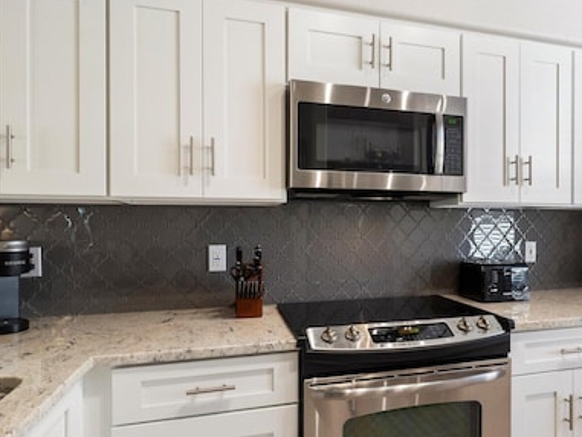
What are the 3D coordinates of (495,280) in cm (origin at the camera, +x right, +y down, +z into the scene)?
(97, 29, 209)

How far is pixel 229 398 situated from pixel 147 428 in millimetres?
247

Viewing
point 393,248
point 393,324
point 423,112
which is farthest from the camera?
point 393,248

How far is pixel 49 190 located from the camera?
1.78m

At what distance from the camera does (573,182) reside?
2.17m

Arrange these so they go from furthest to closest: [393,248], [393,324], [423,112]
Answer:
1. [393,248]
2. [423,112]
3. [393,324]

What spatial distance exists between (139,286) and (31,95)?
0.82m

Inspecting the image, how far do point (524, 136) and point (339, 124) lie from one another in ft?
3.09

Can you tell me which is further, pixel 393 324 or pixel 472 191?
pixel 472 191

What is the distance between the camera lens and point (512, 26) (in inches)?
82.6

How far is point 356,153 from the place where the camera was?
1.91 m

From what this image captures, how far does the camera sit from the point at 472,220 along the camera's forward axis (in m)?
2.41

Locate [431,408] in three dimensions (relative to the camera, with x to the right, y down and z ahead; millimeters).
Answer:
(509, 689, 1604)

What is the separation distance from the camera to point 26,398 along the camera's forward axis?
1134mm

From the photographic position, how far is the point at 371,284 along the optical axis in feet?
7.50

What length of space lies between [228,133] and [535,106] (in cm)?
144

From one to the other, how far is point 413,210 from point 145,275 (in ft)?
4.23

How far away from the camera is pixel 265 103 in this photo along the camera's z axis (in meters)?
1.91

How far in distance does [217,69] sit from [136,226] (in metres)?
0.76

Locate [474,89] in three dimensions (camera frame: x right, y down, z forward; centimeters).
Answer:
(84, -59, 207)

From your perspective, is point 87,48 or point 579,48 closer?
point 87,48

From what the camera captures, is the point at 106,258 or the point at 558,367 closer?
the point at 558,367

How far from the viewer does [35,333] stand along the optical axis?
70.1 inches
